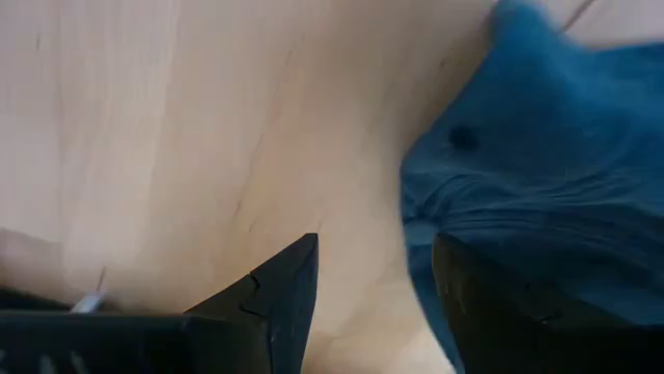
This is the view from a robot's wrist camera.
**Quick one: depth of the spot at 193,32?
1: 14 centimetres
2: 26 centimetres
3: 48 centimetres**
1

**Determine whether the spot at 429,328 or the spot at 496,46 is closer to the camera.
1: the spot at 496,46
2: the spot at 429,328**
1

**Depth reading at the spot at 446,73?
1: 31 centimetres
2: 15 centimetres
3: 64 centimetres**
2

